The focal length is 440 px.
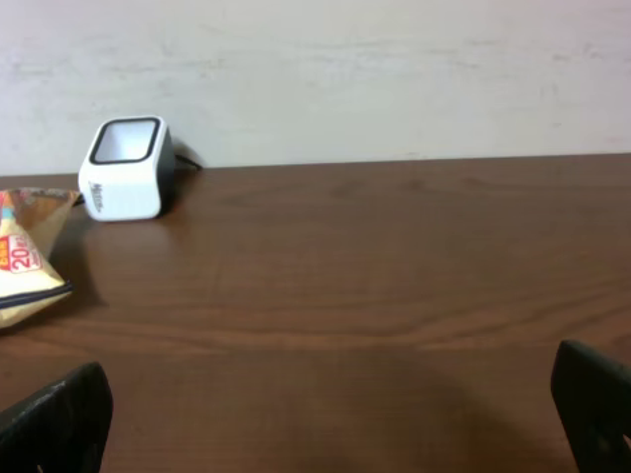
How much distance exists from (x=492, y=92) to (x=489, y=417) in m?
0.429

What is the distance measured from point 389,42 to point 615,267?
1.141ft

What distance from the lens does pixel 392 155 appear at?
59.9 centimetres

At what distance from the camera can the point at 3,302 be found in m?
0.313

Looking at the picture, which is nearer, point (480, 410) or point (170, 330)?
point (480, 410)

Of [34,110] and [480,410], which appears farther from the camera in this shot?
[34,110]

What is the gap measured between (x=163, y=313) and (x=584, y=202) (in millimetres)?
455

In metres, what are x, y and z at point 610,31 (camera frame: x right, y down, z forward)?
(0.351, -0.245, 0.507)

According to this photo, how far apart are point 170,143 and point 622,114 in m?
0.585

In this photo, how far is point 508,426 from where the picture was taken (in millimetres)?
255

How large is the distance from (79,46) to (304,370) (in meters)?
0.497

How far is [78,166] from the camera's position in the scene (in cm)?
62.6

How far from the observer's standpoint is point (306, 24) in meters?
0.514

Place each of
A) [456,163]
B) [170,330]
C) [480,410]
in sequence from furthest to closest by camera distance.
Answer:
[456,163] > [170,330] > [480,410]

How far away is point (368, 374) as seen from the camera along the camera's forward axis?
294mm

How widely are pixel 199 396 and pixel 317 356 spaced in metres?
0.084

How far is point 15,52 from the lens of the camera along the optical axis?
0.545 metres

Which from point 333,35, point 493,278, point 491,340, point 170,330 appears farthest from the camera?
point 333,35

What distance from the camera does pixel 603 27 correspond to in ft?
1.655

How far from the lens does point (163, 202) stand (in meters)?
0.505

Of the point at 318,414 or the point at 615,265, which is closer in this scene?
the point at 318,414

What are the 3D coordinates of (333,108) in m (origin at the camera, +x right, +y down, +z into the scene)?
(0.024, -0.167, 0.567)

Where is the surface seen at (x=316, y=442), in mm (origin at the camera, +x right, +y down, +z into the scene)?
(0, 121, 255)
